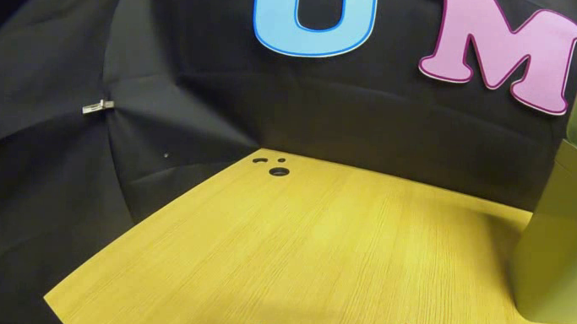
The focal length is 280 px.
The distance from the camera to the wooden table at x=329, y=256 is 0.409m.
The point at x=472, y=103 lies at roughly 0.471m from the camera.
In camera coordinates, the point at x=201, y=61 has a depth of 0.685m.
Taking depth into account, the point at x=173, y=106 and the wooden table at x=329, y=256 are 0.639m apart.
